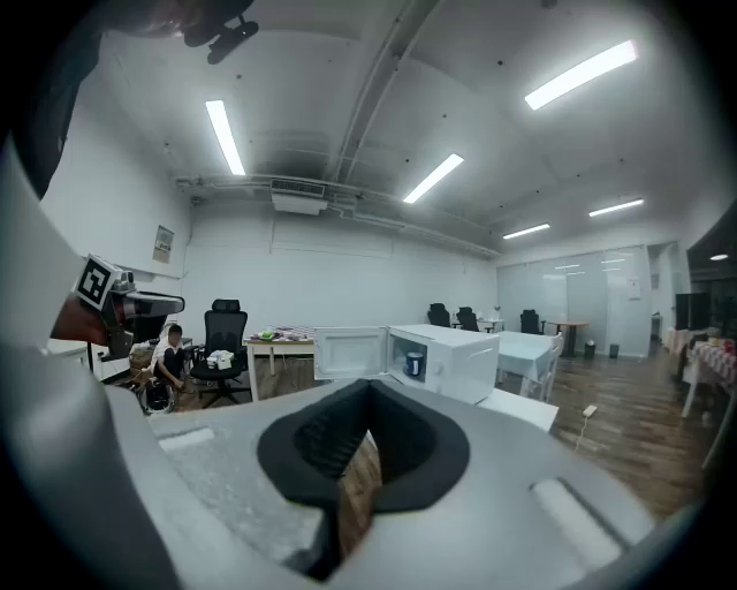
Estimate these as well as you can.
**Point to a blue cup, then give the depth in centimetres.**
(x=415, y=364), 74 cm

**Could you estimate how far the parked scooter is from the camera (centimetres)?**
Not found

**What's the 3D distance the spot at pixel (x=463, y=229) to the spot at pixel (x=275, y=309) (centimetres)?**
564

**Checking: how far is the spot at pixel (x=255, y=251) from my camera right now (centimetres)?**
311

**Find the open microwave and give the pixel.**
(x=461, y=352)

